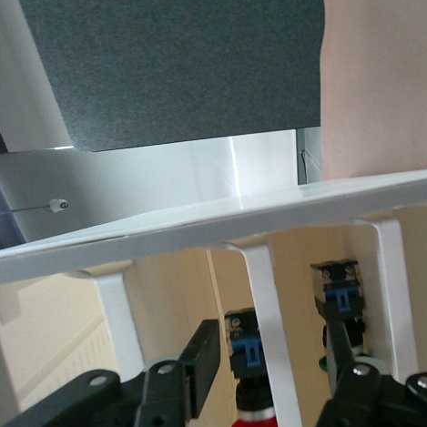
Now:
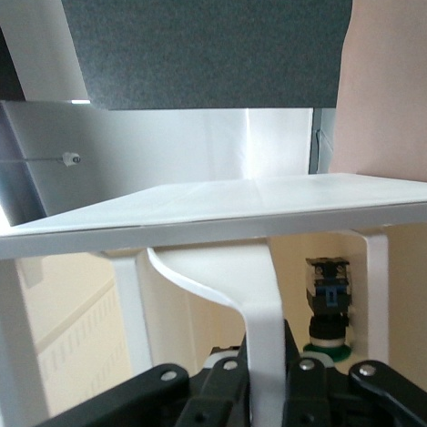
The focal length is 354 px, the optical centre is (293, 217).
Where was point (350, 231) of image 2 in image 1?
[358, 220]
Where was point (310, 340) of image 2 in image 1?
[324, 351]
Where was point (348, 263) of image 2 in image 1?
[356, 263]
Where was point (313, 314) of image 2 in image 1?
[325, 323]
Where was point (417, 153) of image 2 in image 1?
[411, 144]
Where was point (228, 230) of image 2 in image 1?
[225, 230]
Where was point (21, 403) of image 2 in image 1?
out of view
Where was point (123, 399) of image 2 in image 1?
on the gripper
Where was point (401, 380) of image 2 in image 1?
on the gripper
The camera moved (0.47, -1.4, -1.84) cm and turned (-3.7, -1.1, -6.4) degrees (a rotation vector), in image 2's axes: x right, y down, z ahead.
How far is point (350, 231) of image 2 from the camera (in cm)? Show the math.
Same point in image 1: (358, 220)
Lens distortion: small
With the camera's turn undone = (358, 220) rotated by (3.7, 1.1, 6.4) degrees = (366, 205)
Parallax in y = 205 - 231 = -26 px
Pixels from centre = 205 - 217 = -12 px
Depth = (focal length × move down - pixels from centre × move ahead) / parallax = (354 × (-1.4) - (-12) × (-1.84)) / (-26) = (-495.6 - 22.08) / (-26) = -517.68 / (-26) = 19.9 cm
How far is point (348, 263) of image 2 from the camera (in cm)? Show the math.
Same point in image 1: (356, 263)
Lens distortion: small
With the camera's turn undone = (356, 263) rotated by (3.7, 1.1, 6.4) degrees = (358, 247)
Parallax in y = 247 - 263 = -16 px
Pixels from centre = 247 - 217 = 30 px
Depth = (focal length × move down - pixels from centre × move ahead) / parallax = (354 × (-1.4) - 30 × (-1.84)) / (-16) = (-495.6 - (-55.2)) / (-16) = -440.4 / (-16) = 27.5 cm
